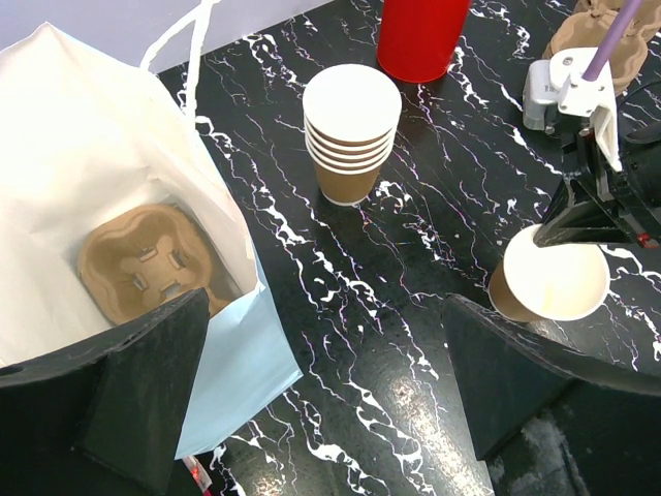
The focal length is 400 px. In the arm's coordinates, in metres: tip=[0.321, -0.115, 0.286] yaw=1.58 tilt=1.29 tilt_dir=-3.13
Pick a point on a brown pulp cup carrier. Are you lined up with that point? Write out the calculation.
Brown pulp cup carrier: pixel (148, 255)
Where the gripper would land if lowered straight down: (329, 386)
Error right in the image: about -0.185 m
Error up in the image: about 0.120 m
Image right, in the arm's axes = (cos(yaw), sin(yaw)) = (cos(1.58), sin(1.58)) = (-0.009, 1.000)
Image up, in the arm's axes = (-sin(yaw), cos(yaw)) = (-1.000, -0.009)
Move = error right * image right + error up * image up = -0.185 * (-0.009, 1.000) + 0.120 * (-1.000, -0.009) = (-0.118, -0.186) m
Target = tip + move = (0.321, -0.115) + (-0.118, -0.186) = (0.203, -0.301) m
Distance to move = sqrt((-0.118)^2 + (-0.186)^2) = 0.220 m
Lined up (within 0.02 m)? 0.220 >= 0.02, so no
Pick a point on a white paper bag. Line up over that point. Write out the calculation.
White paper bag: pixel (99, 145)
Where the gripper would land if lowered straight down: (329, 386)
Error right in the image: about -0.168 m
Error up in the image: about 0.145 m
Image right, in the arm's axes = (cos(yaw), sin(yaw)) = (cos(1.58), sin(1.58)) = (-0.009, 1.000)
Image up, in the arm's axes = (-sin(yaw), cos(yaw)) = (-1.000, -0.009)
Move = error right * image right + error up * image up = -0.168 * (-0.009, 1.000) + 0.145 * (-1.000, -0.009) = (-0.143, -0.169) m
Target = tip + move = (0.321, -0.115) + (-0.143, -0.169) = (0.178, -0.284) m
Distance to move = sqrt((-0.143)^2 + (-0.169)^2) = 0.221 m
Lined up already (within 0.02 m)? 0.221 >= 0.02, so no
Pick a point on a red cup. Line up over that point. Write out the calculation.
Red cup: pixel (420, 30)
Where the gripper would land if lowered straight down: (329, 386)
Error right in the image: about 0.107 m
Error up in the image: about 0.396 m
Image right, in the arm's axes = (cos(yaw), sin(yaw)) = (cos(1.58), sin(1.58)) = (-0.009, 1.000)
Image up, in the arm's axes = (-sin(yaw), cos(yaw)) = (-1.000, -0.009)
Move = error right * image right + error up * image up = 0.107 * (-0.009, 1.000) + 0.396 * (-1.000, -0.009) = (-0.397, 0.103) m
Target = tip + move = (0.321, -0.115) + (-0.397, 0.103) = (-0.076, -0.012) m
Distance to move = sqrt((-0.397)^2 + 0.103^2) = 0.410 m
Lined up already (within 0.02 m)? 0.410 >= 0.02, so no
